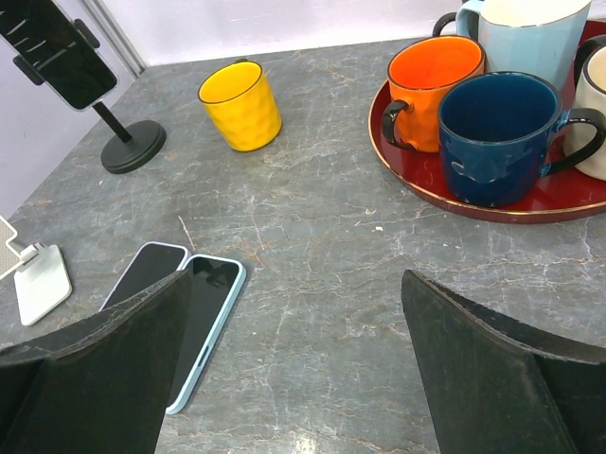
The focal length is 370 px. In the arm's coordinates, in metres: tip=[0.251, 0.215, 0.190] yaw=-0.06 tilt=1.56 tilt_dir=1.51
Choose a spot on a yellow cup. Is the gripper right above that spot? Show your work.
Yellow cup: pixel (237, 96)
Spot straight below the gripper: (372, 397)
Gap right in the picture ~ -0.100 m
Gap up in the picture ~ 0.318 m
Picture right, in the arm's axes = (cos(yaw), sin(yaw)) = (cos(-0.06), sin(-0.06)) = (0.998, -0.060)
Picture up, in the arm's axes = (-sin(yaw), cos(yaw)) = (0.060, 0.998)
Move = gap right * picture right + gap up * picture up = -0.100 * (0.998, -0.060) + 0.318 * (0.060, 0.998) = (-0.081, 0.323) m
Target = tip + move = (0.251, 0.215) + (-0.081, 0.323) = (0.170, 0.538) m
Length of the move = sqrt((-0.081)**2 + 0.323**2) = 0.333 m
Lined up (within 0.02 m)? 0.333 >= 0.02, so no
